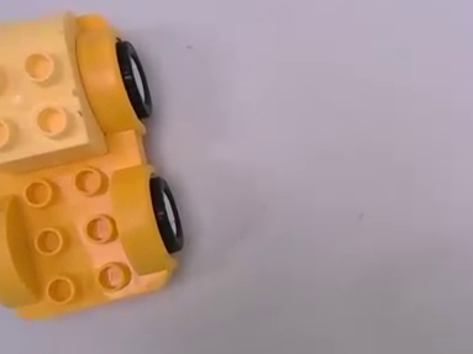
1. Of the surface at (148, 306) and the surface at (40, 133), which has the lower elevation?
surface at (148, 306)
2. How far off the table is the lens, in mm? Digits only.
182
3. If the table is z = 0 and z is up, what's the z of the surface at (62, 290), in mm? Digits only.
21
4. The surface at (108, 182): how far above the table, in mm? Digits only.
22
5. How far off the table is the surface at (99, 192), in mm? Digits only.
23
